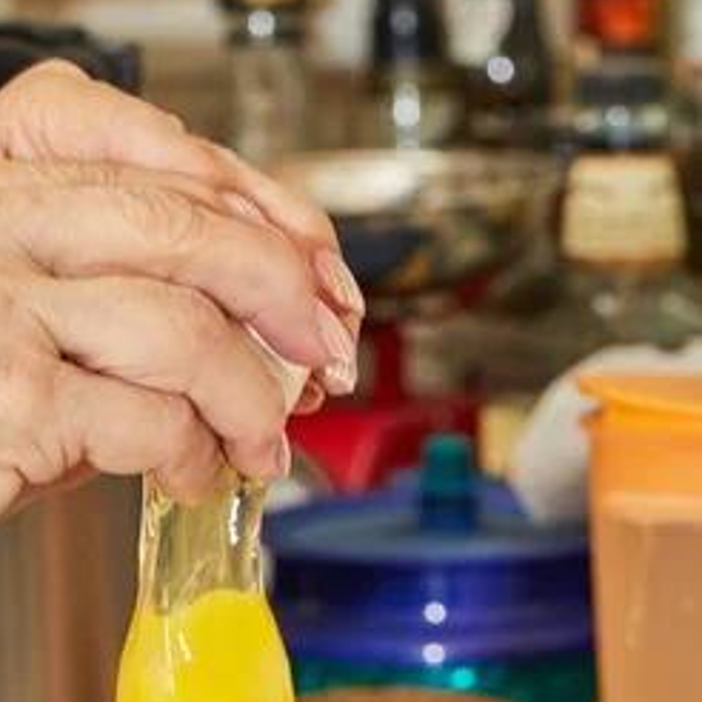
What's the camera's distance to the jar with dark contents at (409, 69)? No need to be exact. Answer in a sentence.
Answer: The jar with dark contents at (409, 69) sits 197 cm from the camera.
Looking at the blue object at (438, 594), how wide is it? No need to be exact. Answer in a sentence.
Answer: The breadth of the blue object at (438, 594) is about 11 cm.
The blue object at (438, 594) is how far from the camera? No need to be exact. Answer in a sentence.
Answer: The estimated depth of the blue object at (438, 594) from the camera is 147 cm.
